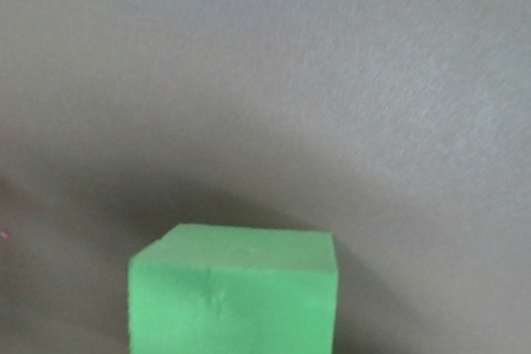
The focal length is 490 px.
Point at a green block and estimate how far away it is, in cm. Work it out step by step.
Pixel: (231, 303)
Opposite edges: (130, 338), (329, 350)
Apparent span = sqrt((329 - 130)^2 + (350 - 338)^2) = 199 px
Actual span: about 5.4 cm
Depth = focal length * actual span / apparent span = 490 * 5.4 / 199 = 13.3 cm
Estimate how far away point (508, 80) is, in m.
0.172
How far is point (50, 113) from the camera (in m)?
0.183
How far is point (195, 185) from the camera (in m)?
0.186
